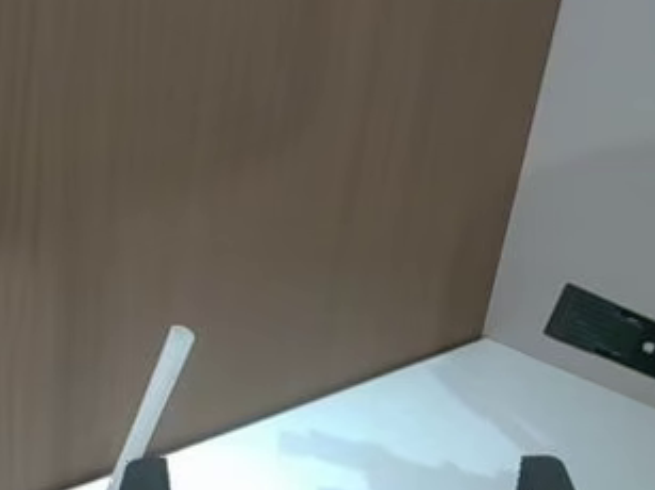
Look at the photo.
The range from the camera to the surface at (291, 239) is 24.8 in.
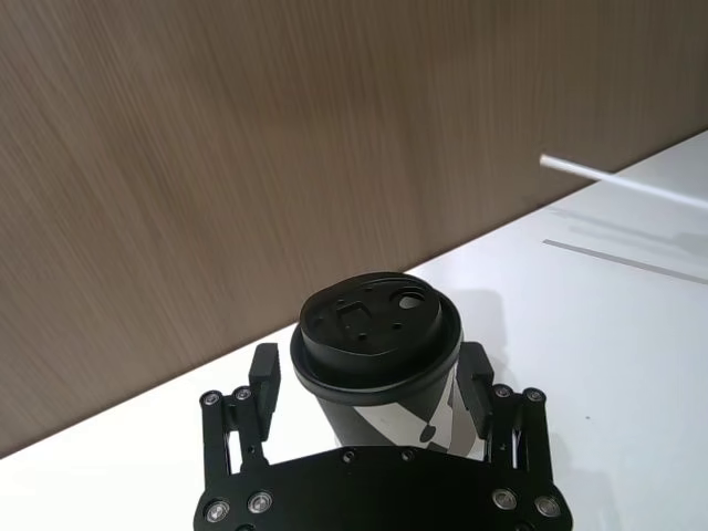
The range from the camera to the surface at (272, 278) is 15.4 in.
